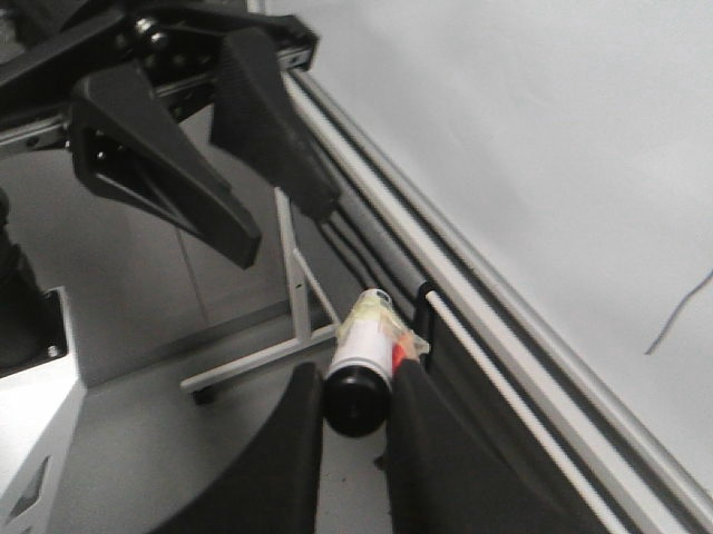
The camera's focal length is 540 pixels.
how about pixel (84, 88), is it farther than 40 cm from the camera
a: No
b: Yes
a: No

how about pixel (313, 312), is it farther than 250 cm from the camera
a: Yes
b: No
b: No

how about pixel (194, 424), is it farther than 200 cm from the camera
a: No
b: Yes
a: No

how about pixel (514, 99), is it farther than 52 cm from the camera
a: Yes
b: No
b: No

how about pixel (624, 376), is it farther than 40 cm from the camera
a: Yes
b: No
b: No

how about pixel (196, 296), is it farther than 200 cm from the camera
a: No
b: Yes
a: No

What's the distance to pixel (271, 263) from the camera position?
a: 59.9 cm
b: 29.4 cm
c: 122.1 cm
c: 122.1 cm

